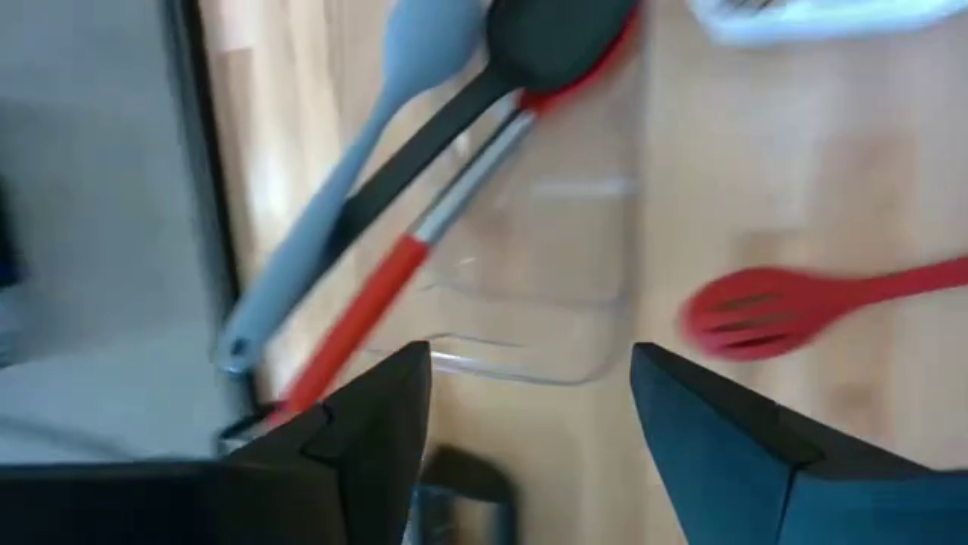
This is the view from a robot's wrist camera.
Prompt: Is the pointing axis of your fingers within 4.6 centimetres of the grey spoon @ column 404, row 61? (yes/no)
Response: No

Prompt: How far does the hand have to reach forward to get level with the grey spoon @ column 404, row 61 in centimeters?
Response: Roughly 21.5 centimetres ahead of the tips.

Prompt: Lateral offset direction of the red-handled utensil @ column 371, row 309 relative to the TCP: left or right?
Response: Pretty sure it's left.

